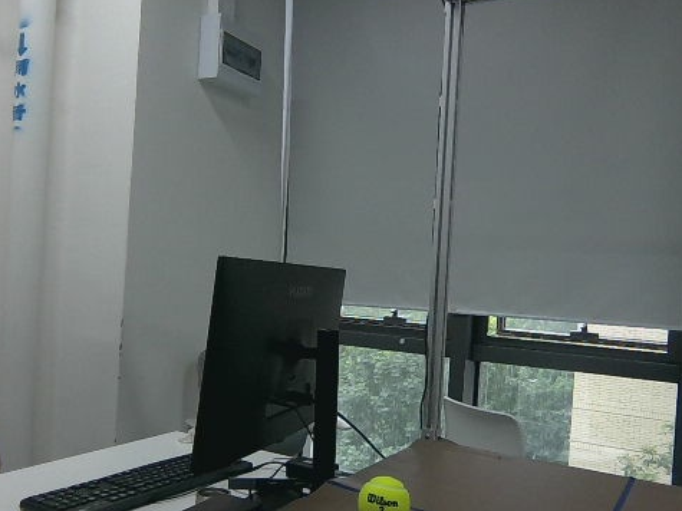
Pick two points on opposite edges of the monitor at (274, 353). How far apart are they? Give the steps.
Physical size ≈ 31.2 cm
Endpoints: (264, 447), (285, 263)
Size in the image = √((285 - 264)² + (447 - 263)²) = 185 px
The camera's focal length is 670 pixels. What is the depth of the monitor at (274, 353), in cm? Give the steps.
Distance from the camera = focal length × physical size / size in the image = 670 × 31.2 / 185 = 113.0 cm
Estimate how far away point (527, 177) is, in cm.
253.5
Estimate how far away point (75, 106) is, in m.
2.36
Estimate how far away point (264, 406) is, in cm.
110.7
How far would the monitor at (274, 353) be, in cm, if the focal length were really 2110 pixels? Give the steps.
Distance from the camera = focal length × physical size / size in the image = 2110 × 31.2 / 185 = 355.8 cm
